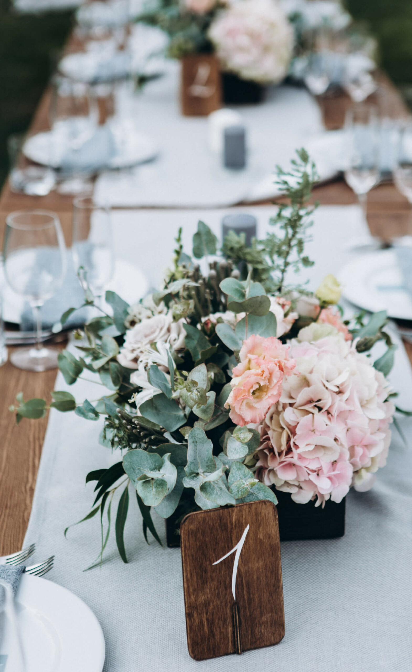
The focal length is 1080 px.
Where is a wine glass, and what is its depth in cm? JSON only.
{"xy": [362, 151], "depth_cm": 180.7}
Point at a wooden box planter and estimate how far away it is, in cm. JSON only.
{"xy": [288, 519], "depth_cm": 126.3}
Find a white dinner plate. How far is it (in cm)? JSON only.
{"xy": [121, 159], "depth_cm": 206.9}
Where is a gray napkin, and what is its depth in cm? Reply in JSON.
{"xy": [59, 304], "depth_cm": 161.9}
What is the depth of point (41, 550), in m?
1.272
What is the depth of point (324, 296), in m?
1.320
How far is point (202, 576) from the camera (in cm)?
116.5
